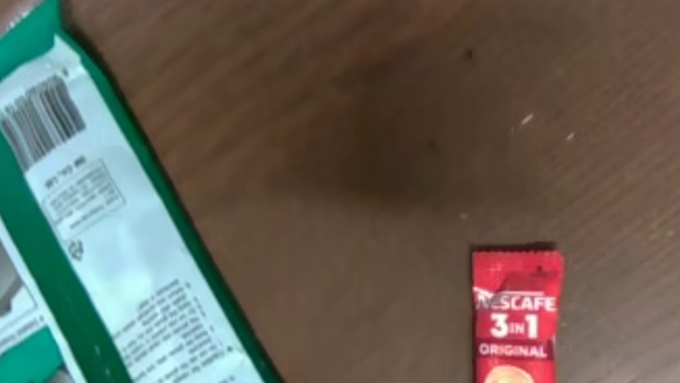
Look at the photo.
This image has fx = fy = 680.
- range to point (543, 53): 26.1 cm.
- farther from viewpoint point (531, 290) vs point (288, 75): Point (288, 75).
- Distance (point (288, 75), point (406, 311)): 11.1 cm.
